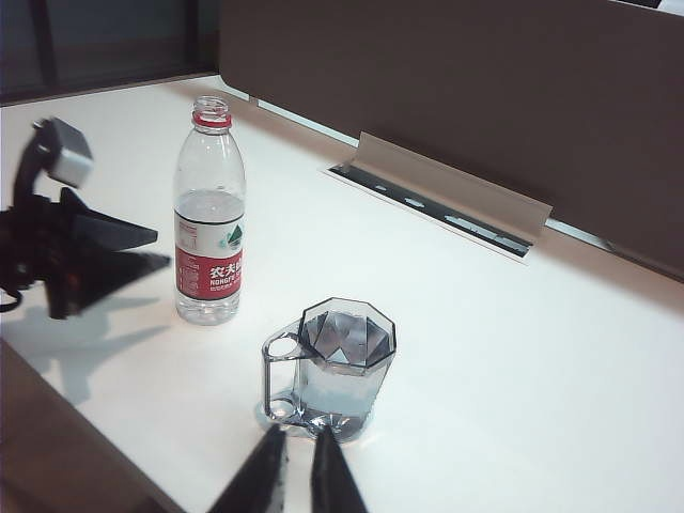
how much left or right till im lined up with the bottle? 0.115 meters left
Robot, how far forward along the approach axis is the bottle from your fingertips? 0.325 meters
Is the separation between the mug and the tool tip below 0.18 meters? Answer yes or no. No
